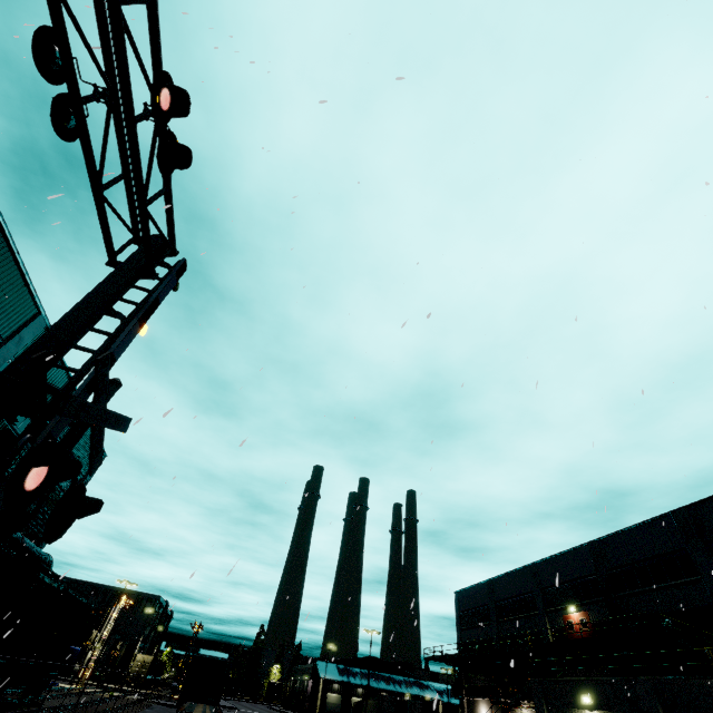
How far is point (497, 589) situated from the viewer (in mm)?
40562

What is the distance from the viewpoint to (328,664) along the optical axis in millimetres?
71250

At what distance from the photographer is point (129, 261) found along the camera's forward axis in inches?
286

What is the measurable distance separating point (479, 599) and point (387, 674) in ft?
157

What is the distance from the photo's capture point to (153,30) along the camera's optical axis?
5301 millimetres

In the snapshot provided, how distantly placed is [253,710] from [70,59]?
89.0m

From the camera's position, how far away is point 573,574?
3186 centimetres

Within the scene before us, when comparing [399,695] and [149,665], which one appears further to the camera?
[399,695]

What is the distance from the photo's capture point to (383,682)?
228 ft

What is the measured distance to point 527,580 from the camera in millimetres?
36688

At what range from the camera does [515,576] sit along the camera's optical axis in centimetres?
3853

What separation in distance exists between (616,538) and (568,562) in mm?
5681

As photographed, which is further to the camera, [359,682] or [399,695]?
[399,695]

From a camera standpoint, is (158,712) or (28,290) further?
(158,712)

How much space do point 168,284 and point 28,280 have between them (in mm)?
17192

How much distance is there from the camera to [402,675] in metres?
74.1

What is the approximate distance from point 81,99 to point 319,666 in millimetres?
90751

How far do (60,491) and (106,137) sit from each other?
29.7 m

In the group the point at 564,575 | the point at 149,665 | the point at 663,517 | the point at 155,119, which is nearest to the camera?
the point at 155,119

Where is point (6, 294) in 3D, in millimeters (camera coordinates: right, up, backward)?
(-16447, 2902, -16734)

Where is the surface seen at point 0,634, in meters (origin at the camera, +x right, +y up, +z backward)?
(-15.12, -11.81, -15.15)

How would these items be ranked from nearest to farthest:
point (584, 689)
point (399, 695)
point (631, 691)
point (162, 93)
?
1. point (162, 93)
2. point (631, 691)
3. point (584, 689)
4. point (399, 695)

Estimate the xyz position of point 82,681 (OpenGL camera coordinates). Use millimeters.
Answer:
(-31047, -36865, -40469)
